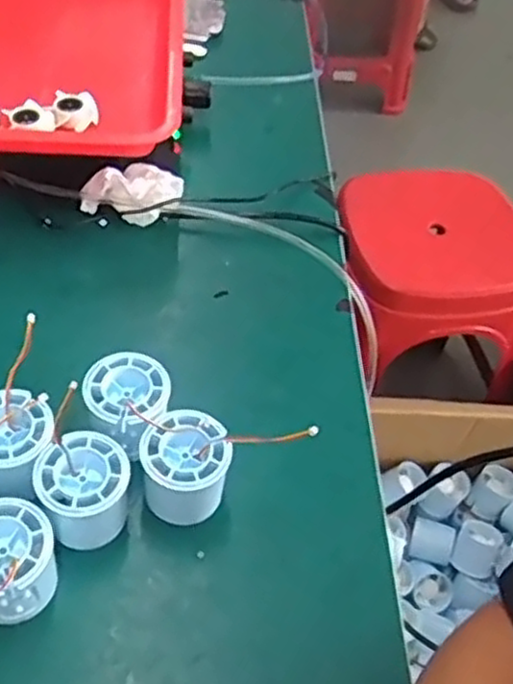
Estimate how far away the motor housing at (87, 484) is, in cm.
46.3
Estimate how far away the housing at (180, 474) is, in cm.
47.6
